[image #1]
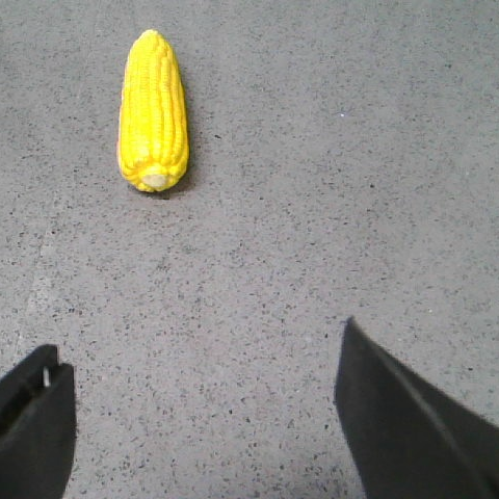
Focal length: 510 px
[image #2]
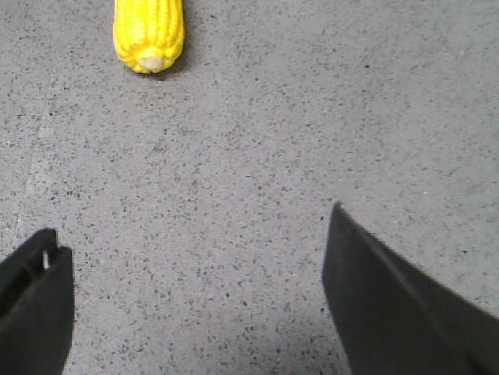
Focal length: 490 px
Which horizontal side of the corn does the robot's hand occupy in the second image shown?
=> Right.
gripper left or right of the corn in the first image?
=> Right.
